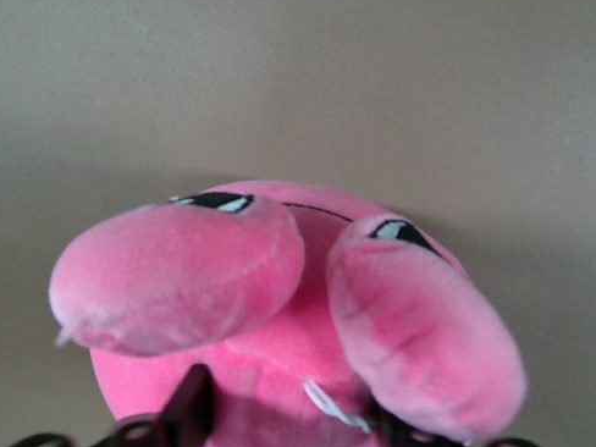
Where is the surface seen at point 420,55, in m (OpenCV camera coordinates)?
(0.067, -0.092, 0.253)

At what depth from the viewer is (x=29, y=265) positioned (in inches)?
11.69

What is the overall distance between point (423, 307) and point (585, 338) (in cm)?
22.0

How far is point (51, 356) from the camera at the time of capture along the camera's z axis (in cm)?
30.7

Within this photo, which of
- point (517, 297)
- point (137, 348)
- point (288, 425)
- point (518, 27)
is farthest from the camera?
point (517, 297)

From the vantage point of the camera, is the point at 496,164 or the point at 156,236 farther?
the point at 496,164

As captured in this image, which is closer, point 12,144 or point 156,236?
point 156,236

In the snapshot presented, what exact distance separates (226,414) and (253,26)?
0.652ft

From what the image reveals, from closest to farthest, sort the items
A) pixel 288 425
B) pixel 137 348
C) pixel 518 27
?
pixel 137 348, pixel 288 425, pixel 518 27

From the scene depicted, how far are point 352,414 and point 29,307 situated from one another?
243mm

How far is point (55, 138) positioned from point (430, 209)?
0.22 meters

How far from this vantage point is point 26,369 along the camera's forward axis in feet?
1.02

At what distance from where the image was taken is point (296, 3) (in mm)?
254

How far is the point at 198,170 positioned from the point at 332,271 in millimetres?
166

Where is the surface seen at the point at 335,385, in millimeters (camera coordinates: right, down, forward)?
(11, 49, 142)

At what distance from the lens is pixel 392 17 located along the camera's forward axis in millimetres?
251

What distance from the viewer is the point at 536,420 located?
0.29 meters

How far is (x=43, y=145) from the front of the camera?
11.10 inches

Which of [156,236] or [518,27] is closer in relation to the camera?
[156,236]

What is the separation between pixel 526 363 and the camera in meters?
0.28

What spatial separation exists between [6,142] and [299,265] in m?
0.24

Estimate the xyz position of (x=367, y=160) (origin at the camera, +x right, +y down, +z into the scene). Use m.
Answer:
(0.039, -0.036, 0.266)

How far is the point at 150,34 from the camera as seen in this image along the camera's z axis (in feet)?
0.87
